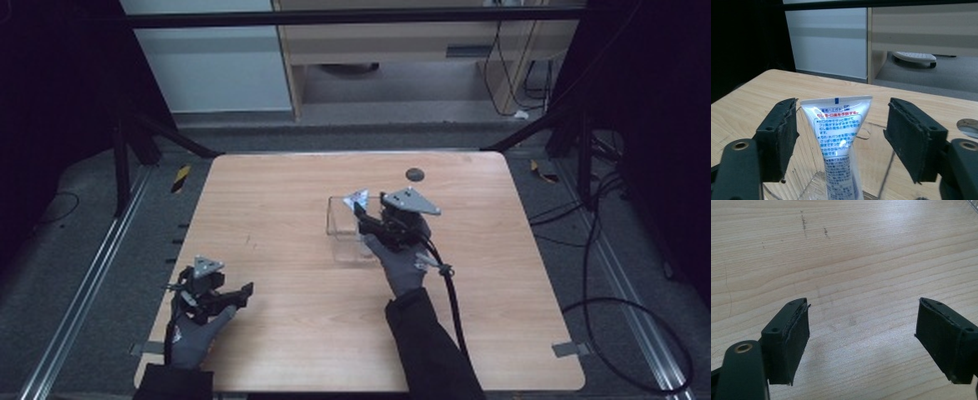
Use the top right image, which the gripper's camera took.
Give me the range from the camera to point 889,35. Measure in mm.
Roughly 1314 mm

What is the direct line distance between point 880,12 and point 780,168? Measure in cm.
Roughly 134.6 cm

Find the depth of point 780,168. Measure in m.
Roughly 0.070 m

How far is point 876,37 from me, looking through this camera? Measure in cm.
Roughly 135.1 cm

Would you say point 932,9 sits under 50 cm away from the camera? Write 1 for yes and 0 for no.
0

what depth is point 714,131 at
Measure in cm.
Roughly 34.6 cm

